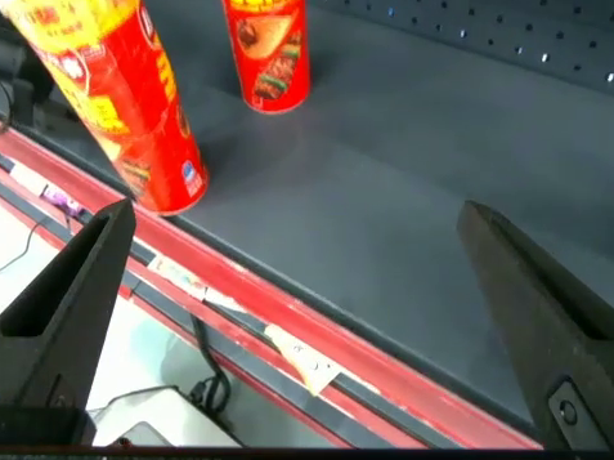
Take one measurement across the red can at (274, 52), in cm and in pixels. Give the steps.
Physical size ≈ 5.9 cm
Endpoints: (234, 55), (307, 51)
Apparent size = √((307 − 234)² + (55 − 51)²) = 73 px
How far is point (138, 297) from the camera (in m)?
1.215
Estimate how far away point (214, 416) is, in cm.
109.4
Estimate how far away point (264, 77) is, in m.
0.352
